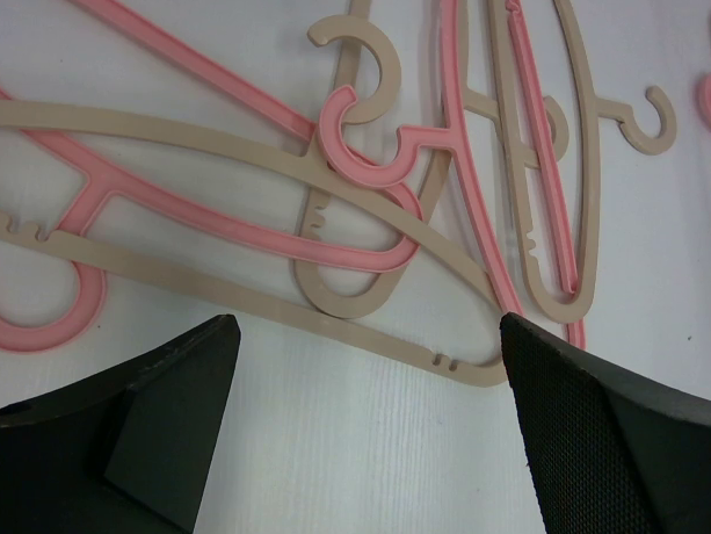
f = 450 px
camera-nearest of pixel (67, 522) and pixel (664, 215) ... Pixel (67, 522).
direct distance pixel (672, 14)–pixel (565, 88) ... 20.2 centimeters.
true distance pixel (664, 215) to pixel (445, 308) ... 27.3 centimeters.
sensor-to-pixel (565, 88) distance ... 43.6 centimeters.
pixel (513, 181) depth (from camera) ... 38.5 centimeters.
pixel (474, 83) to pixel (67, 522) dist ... 41.8 centimeters.
